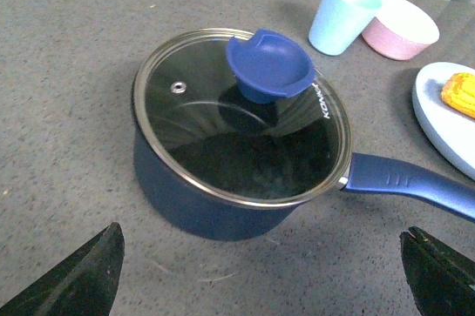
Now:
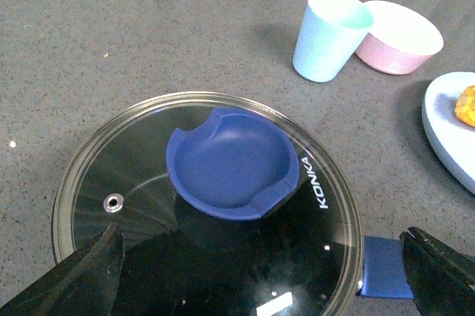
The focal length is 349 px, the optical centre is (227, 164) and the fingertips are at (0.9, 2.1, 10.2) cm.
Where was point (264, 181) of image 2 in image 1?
[290, 80]
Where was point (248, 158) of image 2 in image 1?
[280, 64]
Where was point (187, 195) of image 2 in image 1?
[241, 74]
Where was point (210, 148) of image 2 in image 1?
[255, 52]
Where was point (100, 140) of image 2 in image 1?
[169, 48]
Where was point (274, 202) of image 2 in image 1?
[296, 91]
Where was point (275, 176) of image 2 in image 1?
[298, 78]
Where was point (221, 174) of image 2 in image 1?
[262, 70]
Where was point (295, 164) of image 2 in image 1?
[311, 72]
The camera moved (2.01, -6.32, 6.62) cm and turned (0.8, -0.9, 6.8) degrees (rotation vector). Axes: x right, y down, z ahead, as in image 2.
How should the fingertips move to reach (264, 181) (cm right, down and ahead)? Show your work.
In image 1: (290, 80)
Lens distortion: small
Corrected for the turn = (290, 80) rotated by (-0.8, 0.9, -6.8) degrees = (285, 78)
Disparity in y = 78 - 181 = -103 px
Pixels from centre = 78 - 164 = -86 px
Depth = (focal length * move down - pixels from centre * move ahead) / disparity = (349 * (-6.32) - (-86) * 6.62) / (-103) = (-2205.68 - (-569.32)) / (-103) = -1636.36 / (-103) = 15.9 cm
Right of the camera = (x - centre x) * depth / focal length = (264 - 227) * 15.9 / 349 = 1.7 cm
Down from the camera = (y - centre y) * depth / focal length = (181 - 164) * 15.9 / 349 = 0.8 cm
Offset = (right, down, depth) - fingertips = (1.7, 0.8, 15.9) - (0.9, 2.1, 10.2) = (0.8, -1.3, 5.7) cm
Would the fingertips close on that exact spot? no
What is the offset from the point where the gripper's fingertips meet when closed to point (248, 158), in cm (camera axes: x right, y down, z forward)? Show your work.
In image 1: (280, 64)
Lens distortion: small
Corrected for the turn = (280, 64) rotated by (-0.8, 0.9, -6.8) degrees = (273, 63)
Disparity in y = 63 - 158 = -95 px
Pixels from centre = 63 - 164 = -101 px
Depth = (focal length * move down - pixels from centre * move ahead) / disparity = (349 * (-6.32) - (-101) * 6.62) / (-95) = (-2205.68 - (-668.62)) / (-95) = -1537.06 / (-95) = 16.2 cm
Right of the camera = (x - centre x) * depth / focal length = (248 - 227) * 16.2 / 349 = 1.0 cm
Down from the camera = (y - centre y) * depth / focal length = (158 - 164) * 16.2 / 349 = -0.3 cm
Offset = (right, down, depth) - fingertips = (1.0, -0.3, 16.2) - (0.9, 2.1, 10.2) = (0.1, -2.4, 6.0) cm
Would the fingertips close on that exact spot? no
